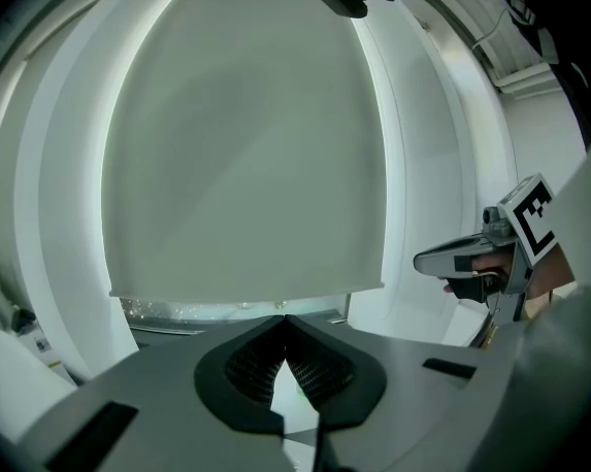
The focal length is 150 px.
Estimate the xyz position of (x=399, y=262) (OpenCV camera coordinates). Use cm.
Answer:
(30.7, 7.5, 41.3)

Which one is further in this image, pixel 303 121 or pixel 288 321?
pixel 303 121

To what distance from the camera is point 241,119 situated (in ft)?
0.973

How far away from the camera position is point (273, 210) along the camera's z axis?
0.344m

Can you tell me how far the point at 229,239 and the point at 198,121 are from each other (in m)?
0.287

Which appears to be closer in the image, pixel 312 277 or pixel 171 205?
pixel 171 205

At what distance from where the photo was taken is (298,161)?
1.127ft

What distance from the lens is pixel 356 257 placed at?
1.360 ft

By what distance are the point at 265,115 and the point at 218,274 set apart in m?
0.389

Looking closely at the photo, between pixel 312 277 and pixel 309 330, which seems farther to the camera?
pixel 312 277

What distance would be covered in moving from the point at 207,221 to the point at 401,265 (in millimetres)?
524

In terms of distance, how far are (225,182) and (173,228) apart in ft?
0.512

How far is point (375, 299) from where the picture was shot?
48.9cm

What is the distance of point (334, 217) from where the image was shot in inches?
15.15

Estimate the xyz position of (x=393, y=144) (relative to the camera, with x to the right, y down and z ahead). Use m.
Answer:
(0.296, -0.274, 0.394)

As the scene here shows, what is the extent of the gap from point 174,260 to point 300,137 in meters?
0.414

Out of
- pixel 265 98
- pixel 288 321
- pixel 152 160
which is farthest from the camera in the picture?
pixel 265 98

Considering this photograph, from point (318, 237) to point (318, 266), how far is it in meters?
0.074

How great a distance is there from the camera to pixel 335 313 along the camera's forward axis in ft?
2.185

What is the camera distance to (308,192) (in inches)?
14.15

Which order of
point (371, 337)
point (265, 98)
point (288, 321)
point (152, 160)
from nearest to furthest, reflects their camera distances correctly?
point (371, 337) < point (288, 321) < point (152, 160) < point (265, 98)

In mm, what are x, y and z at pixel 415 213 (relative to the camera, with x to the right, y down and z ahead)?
(324, -62, 369)

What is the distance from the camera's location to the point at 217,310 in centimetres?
55.5
